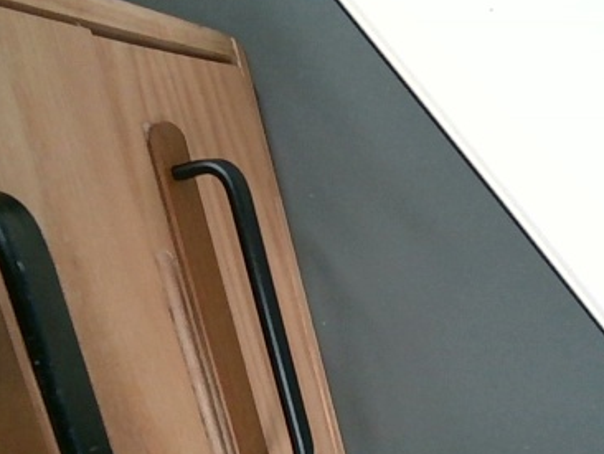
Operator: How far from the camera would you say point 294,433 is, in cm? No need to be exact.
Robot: 31
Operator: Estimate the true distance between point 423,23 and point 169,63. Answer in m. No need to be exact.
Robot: 0.15
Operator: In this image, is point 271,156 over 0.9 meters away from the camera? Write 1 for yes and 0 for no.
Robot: 0
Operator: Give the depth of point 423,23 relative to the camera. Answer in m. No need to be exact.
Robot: 0.39
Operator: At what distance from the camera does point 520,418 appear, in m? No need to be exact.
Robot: 0.40
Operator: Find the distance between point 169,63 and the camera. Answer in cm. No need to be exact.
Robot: 33
